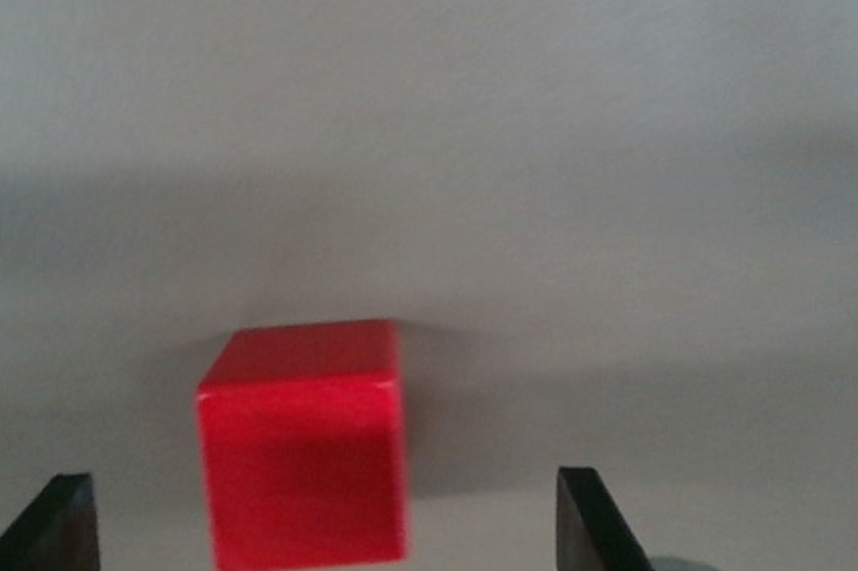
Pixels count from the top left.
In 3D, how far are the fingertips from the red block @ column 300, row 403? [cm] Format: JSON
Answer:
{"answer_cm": 2.6}
